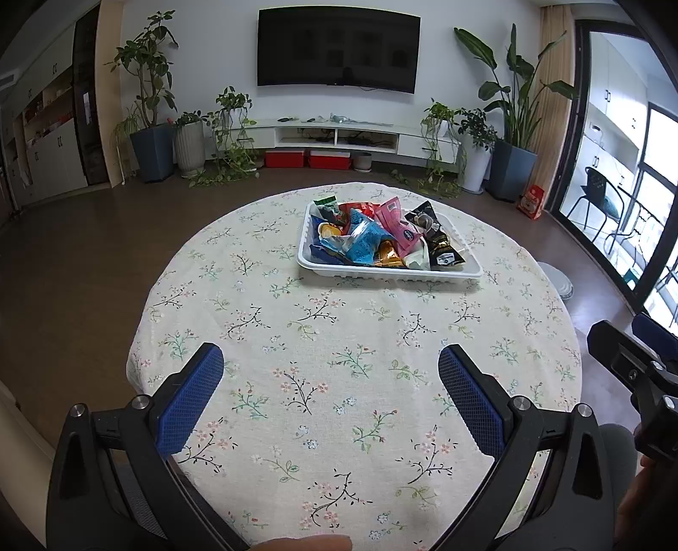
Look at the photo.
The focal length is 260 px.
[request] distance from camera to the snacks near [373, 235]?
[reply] 35.3 cm
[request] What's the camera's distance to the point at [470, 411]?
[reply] 7.6 cm
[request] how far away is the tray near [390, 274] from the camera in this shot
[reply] 36.1 cm
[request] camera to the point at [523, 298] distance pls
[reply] 36.0 cm
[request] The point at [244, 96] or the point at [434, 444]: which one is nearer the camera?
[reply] the point at [434, 444]
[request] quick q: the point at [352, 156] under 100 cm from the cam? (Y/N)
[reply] N
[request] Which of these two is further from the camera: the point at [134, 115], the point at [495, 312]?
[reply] the point at [134, 115]
